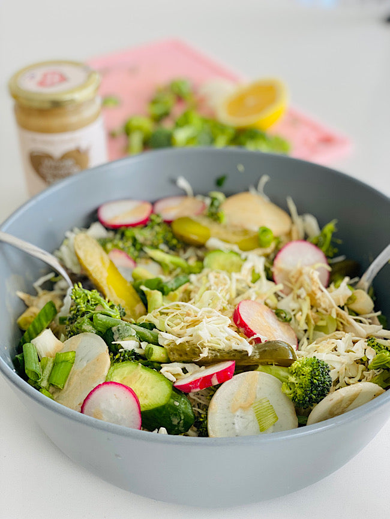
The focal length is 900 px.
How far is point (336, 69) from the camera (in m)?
0.990
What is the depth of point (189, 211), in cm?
66.8
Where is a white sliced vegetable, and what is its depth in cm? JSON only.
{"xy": [249, 407], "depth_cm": 50.3}
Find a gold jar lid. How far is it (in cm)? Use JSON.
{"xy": [54, 84], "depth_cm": 67.5}
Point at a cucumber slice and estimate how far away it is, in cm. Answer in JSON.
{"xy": [155, 397], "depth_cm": 50.5}
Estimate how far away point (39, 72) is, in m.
0.691
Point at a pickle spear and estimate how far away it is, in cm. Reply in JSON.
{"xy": [240, 356], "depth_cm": 51.9}
